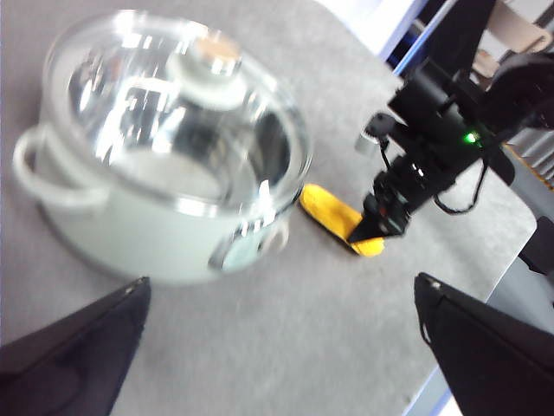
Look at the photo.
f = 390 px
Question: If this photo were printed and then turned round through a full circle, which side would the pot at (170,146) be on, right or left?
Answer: left

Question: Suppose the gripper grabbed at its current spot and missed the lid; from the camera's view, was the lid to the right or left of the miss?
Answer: left

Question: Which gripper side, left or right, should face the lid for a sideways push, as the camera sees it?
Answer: left

